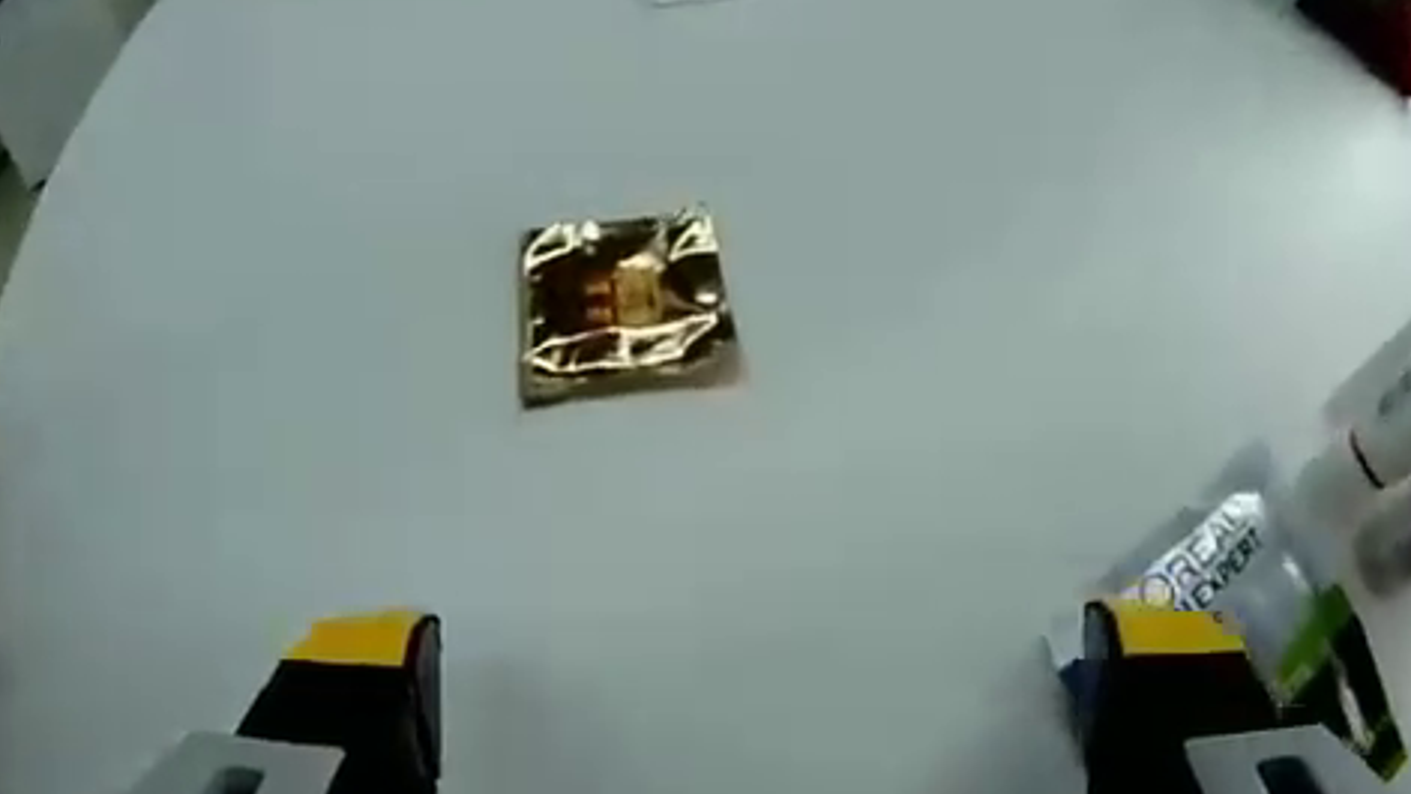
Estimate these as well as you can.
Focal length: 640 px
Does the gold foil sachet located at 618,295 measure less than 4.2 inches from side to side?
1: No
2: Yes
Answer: 2
